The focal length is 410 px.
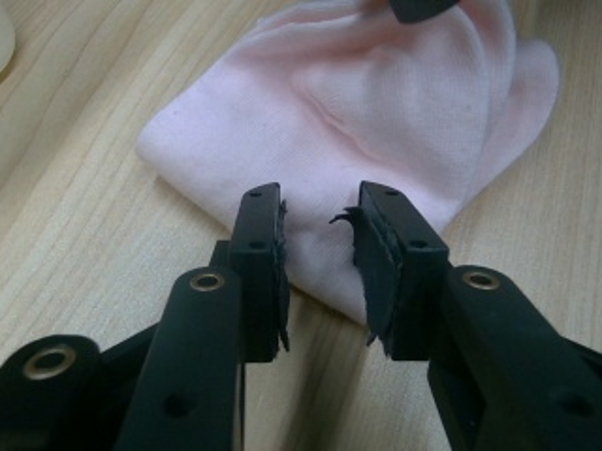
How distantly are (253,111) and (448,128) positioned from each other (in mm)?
50

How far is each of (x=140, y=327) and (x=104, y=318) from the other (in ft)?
0.034

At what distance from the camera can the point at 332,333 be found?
0.104 m

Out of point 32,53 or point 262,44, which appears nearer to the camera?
point 262,44

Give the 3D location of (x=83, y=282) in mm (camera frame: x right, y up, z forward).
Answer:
(-60, -16, 111)

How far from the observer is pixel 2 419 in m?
0.044

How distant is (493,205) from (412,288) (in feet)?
0.218

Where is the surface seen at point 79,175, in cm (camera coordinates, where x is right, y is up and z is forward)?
(-7.0, 1.6, 12.8)

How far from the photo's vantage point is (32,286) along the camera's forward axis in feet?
0.362

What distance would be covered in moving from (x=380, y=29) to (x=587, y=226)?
83 mm

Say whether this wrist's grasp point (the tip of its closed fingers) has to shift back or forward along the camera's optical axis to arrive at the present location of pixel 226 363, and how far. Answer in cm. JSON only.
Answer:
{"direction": "back", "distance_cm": 6.1}

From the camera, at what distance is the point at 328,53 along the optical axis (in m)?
0.108

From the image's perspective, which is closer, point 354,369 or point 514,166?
point 354,369

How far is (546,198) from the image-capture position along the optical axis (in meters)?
0.125

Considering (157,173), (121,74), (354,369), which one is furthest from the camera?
(121,74)

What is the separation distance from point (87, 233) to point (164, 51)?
0.079m

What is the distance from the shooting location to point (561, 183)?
0.419 ft

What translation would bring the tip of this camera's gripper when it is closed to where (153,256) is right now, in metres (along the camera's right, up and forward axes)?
(-0.049, -0.007, 0.003)

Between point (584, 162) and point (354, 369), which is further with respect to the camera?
point (584, 162)

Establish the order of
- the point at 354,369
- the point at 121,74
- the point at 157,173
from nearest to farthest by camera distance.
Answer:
the point at 354,369
the point at 157,173
the point at 121,74

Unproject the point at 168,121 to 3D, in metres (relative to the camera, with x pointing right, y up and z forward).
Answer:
(-0.036, 0.029, 0.111)

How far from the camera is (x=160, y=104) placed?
0.466 ft

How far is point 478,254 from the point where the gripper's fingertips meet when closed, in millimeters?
44

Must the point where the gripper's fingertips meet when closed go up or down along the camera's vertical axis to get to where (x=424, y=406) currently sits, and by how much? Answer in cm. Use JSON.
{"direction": "down", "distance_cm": 4.1}

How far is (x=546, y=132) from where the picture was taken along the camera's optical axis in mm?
137

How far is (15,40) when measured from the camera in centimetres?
15.7
